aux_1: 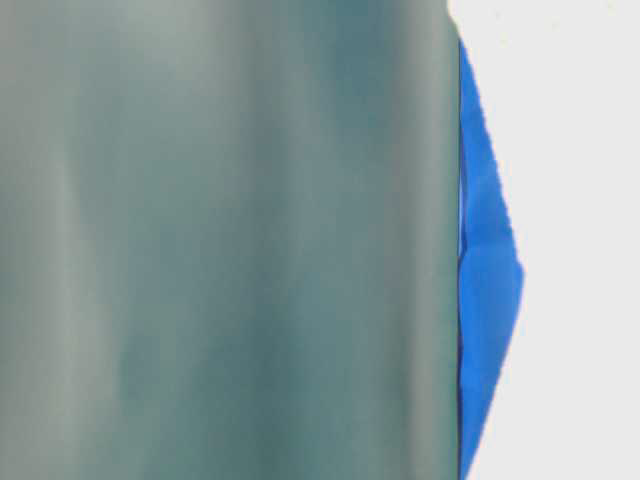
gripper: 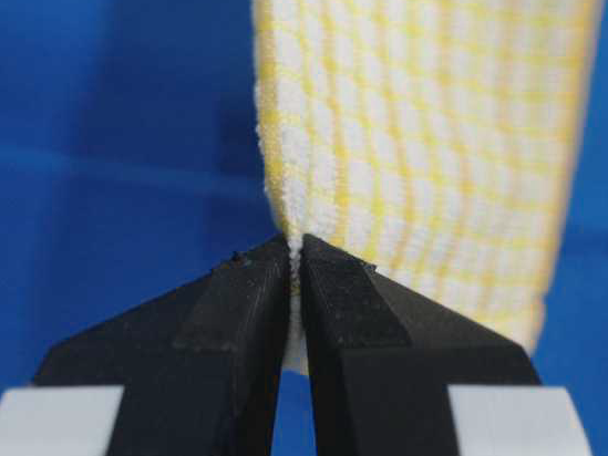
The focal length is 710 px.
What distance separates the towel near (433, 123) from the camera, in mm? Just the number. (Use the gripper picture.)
238
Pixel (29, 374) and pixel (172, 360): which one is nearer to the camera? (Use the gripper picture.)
pixel (172, 360)
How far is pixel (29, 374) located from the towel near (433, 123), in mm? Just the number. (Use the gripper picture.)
165
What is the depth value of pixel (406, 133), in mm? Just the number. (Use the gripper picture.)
232
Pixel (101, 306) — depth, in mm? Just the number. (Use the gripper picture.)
246
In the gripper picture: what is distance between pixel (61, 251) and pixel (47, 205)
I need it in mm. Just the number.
17
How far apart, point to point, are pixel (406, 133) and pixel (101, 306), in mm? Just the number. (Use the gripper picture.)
121
